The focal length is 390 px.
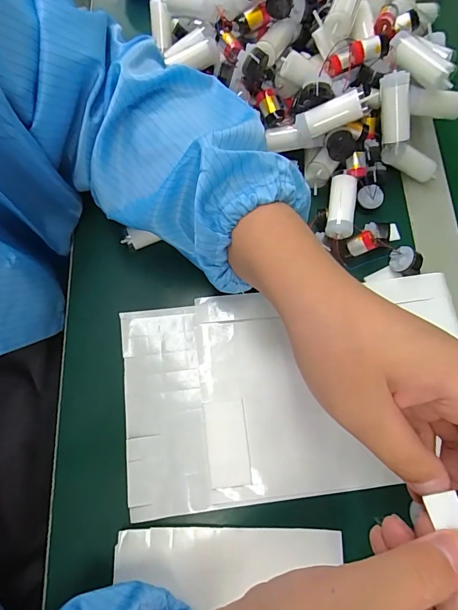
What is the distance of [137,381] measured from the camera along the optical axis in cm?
30.5

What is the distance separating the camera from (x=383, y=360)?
7.03 inches

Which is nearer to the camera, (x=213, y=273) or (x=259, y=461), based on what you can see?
(x=213, y=273)

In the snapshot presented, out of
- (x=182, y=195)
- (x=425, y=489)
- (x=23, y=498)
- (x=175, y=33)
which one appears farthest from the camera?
(x=175, y=33)

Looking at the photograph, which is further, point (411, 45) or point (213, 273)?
point (411, 45)

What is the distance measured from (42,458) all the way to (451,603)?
0.302m

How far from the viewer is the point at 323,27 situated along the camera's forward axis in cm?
29.8

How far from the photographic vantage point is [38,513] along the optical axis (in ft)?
1.166

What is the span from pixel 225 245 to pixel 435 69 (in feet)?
0.672

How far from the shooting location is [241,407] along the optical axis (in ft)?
0.981

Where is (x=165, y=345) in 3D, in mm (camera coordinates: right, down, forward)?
(-50, 32, 312)

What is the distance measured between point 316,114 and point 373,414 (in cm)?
22.5

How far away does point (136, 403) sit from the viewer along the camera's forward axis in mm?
300

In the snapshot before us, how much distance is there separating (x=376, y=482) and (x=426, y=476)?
103mm

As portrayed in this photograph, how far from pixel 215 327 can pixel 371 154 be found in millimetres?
198

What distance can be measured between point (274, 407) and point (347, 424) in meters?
0.108

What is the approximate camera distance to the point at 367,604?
15.7 cm

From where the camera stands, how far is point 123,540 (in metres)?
0.269

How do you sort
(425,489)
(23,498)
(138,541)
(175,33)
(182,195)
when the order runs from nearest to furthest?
(425,489)
(182,195)
(138,541)
(23,498)
(175,33)

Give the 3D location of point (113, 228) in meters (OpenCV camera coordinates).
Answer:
(-0.097, -0.064, 0.328)

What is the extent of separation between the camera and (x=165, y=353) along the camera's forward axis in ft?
1.018

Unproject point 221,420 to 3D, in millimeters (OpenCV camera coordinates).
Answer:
(-5, 87, 296)

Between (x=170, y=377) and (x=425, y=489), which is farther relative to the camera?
(x=170, y=377)
